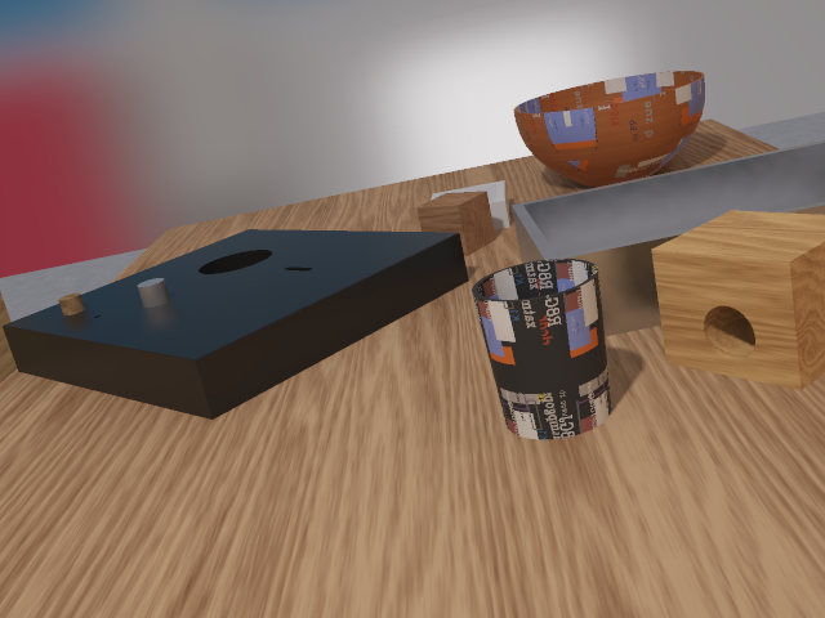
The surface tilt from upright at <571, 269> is 3 deg.
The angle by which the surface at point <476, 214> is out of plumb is 0 deg.
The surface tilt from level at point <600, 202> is 90 deg.
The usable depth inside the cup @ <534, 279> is 5.6 cm.
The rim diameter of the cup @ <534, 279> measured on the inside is 4.6 cm.
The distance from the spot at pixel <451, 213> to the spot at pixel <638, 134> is 16.7 cm.
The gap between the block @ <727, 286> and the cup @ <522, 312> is 3.7 cm.
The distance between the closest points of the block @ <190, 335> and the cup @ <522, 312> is 14.1 cm.
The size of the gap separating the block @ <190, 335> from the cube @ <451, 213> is 4.3 cm.
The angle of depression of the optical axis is 18 deg.
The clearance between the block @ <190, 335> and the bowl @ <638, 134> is 17.8 cm.
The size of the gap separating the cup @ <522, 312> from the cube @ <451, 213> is 25.3 cm.
